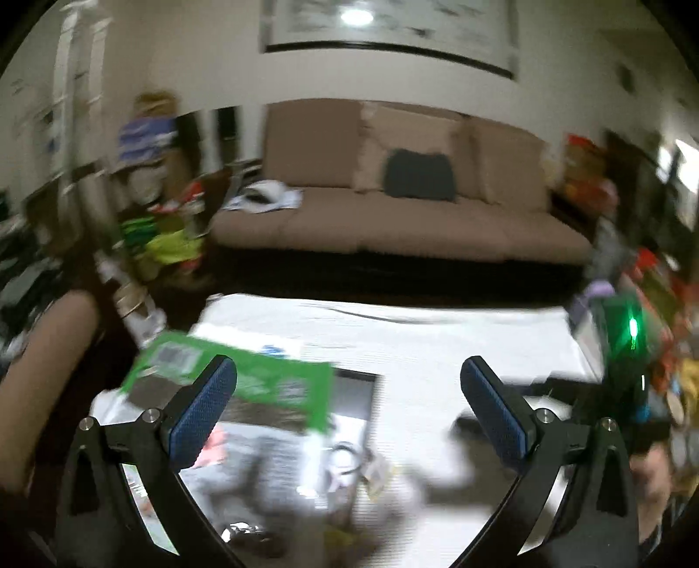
**What's the distance from my viewpoint to the spot at [384, 242]? Reply in plain English.**
It's roughly 96.1 centimeters from the lens.

**What's the distance from my viewpoint to the spot at [490, 471]? Reply in plain English.**
It's roughly 25.5 centimeters from the lens.

**What's the distance from my viewpoint to the spot at [302, 275]? Reply in plain English.**
It's roughly 105.0 centimeters from the lens.

**What's the distance from my viewpoint to the spot at [458, 188]? Reply in plain English.**
It's roughly 131.7 centimeters from the lens.

**What's the distance from my viewpoint to the spot at [189, 204]? Reply in plain English.**
It's roughly 106.0 centimeters from the lens.

**What's the distance from my viewpoint to the spot at [308, 230]? Reply in plain English.**
It's roughly 95.1 centimeters from the lens.

